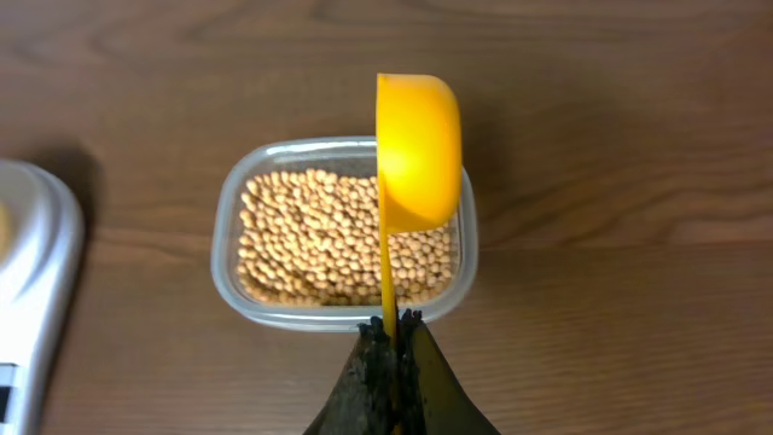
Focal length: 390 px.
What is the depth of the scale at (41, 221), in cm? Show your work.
True size ≈ 18.4 cm
Opposite edges: (41, 169), (41, 404)
Size in the image = 404 − 169 = 235 px
Depth = focal length × true size / size in the image = 390 × 18.4 / 235 = 30.5 cm
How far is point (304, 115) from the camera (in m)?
0.36
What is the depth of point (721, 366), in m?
0.26
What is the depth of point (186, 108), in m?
0.37
